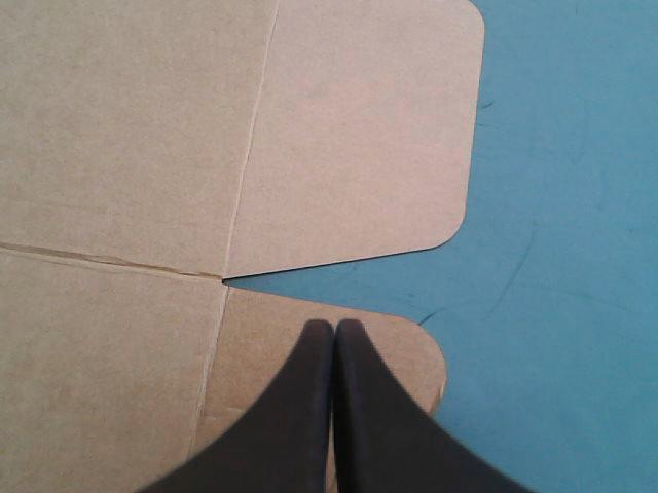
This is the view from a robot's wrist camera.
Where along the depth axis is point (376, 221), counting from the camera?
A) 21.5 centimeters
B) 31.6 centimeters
A)
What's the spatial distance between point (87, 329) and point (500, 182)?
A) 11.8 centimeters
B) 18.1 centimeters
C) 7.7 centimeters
B)
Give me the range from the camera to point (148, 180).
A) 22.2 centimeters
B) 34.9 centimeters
A)
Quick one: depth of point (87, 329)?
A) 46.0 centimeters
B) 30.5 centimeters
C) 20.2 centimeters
C)
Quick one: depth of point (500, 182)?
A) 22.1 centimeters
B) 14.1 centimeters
A)
